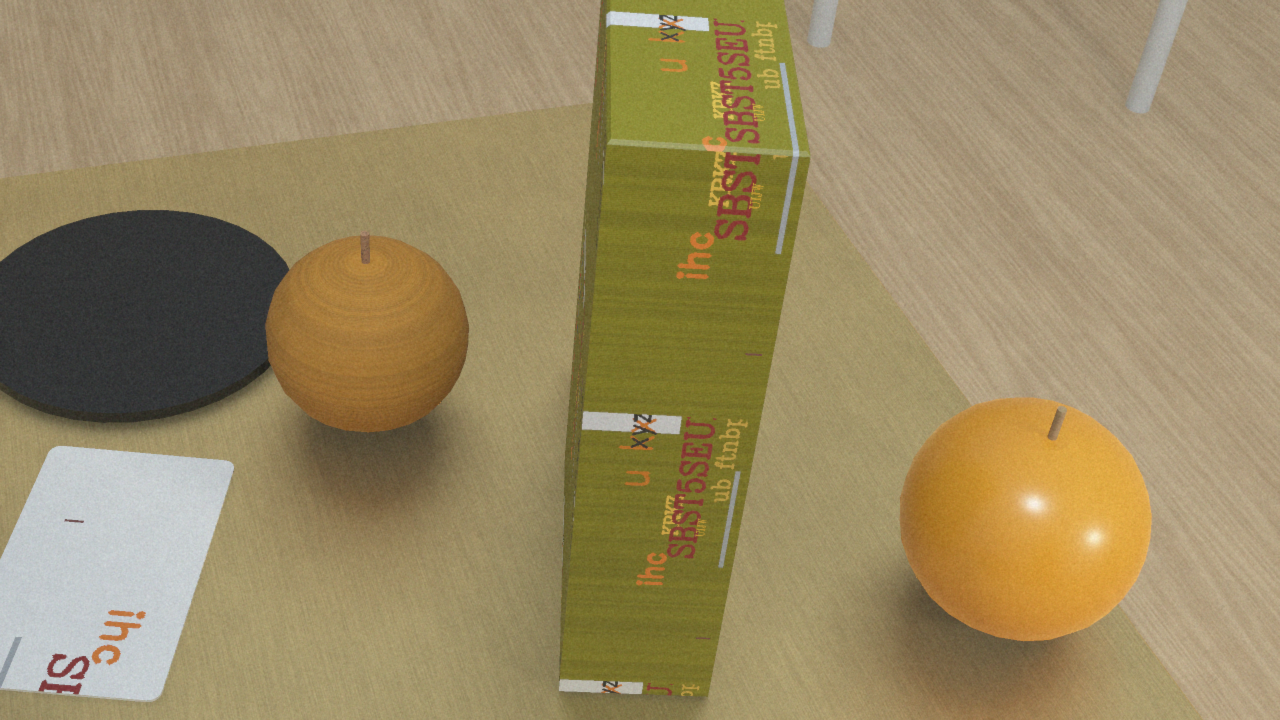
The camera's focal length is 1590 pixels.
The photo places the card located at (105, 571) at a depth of 43 cm.
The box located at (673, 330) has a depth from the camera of 34 cm.
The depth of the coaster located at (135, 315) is 51 cm.
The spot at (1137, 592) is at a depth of 129 cm.
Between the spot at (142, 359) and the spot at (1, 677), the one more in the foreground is the spot at (1, 677).
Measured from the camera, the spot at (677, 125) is 31 cm away.
